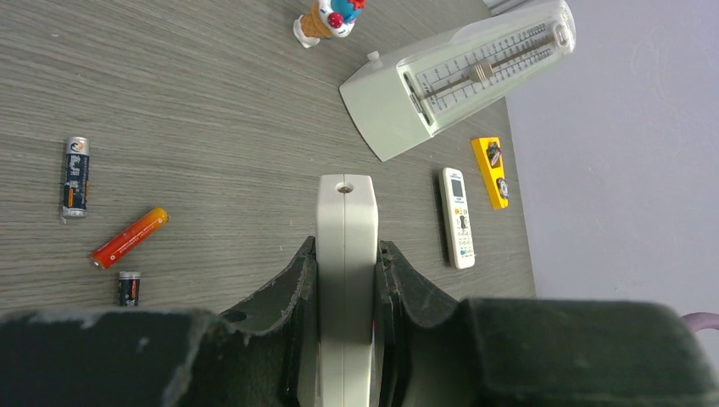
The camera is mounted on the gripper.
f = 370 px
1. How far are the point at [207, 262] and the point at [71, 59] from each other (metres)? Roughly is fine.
0.14 metres
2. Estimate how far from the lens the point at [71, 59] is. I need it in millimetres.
198 millimetres
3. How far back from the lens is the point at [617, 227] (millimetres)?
689 millimetres
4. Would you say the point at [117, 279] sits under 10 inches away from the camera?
Yes
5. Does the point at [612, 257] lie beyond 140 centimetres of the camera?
No
